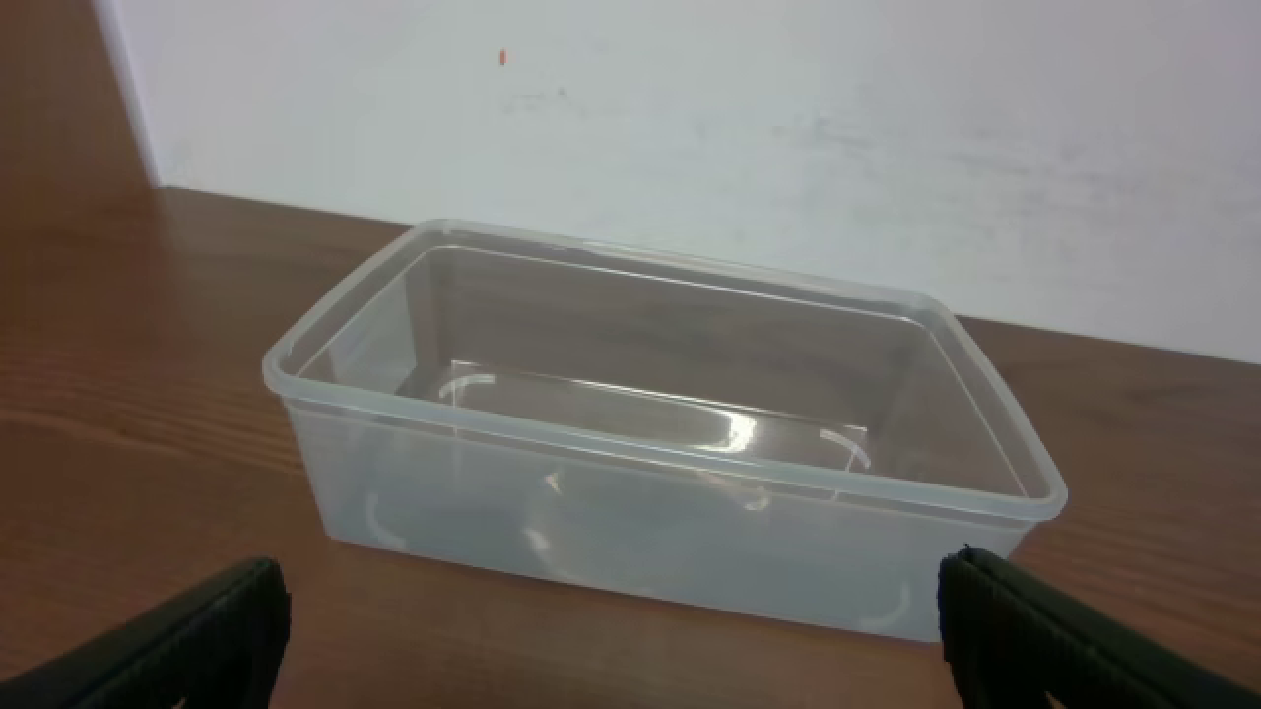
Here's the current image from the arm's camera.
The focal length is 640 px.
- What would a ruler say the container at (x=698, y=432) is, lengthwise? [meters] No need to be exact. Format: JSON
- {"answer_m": 0.31}
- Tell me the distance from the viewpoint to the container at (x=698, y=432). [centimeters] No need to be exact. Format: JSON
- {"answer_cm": 40}
